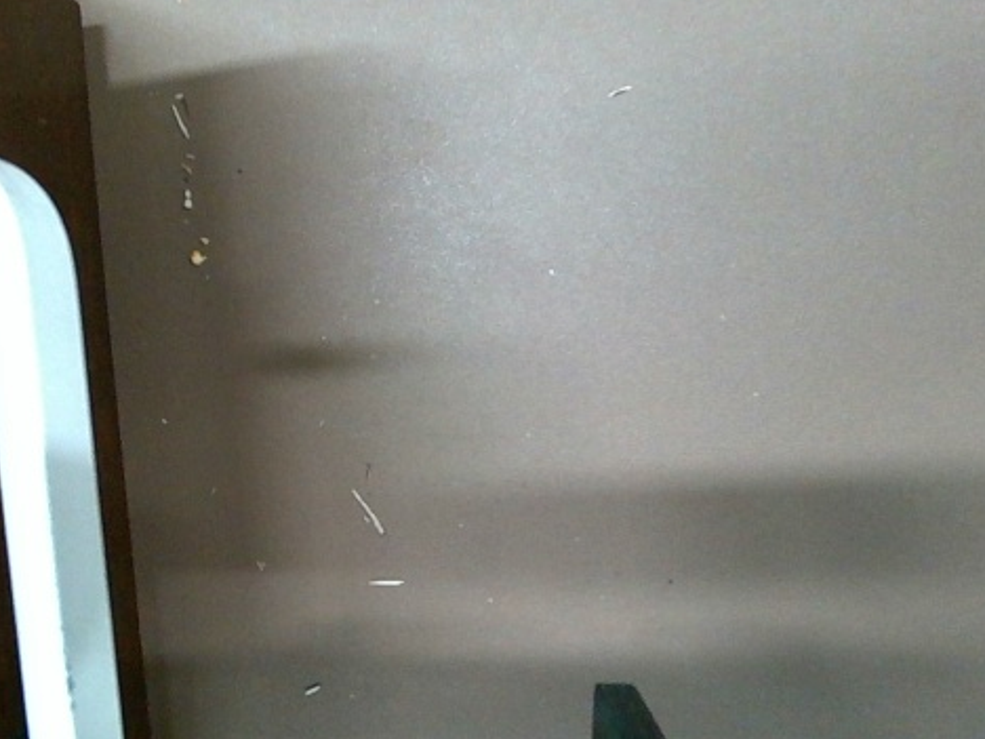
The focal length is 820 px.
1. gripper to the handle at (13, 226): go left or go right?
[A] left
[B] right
A
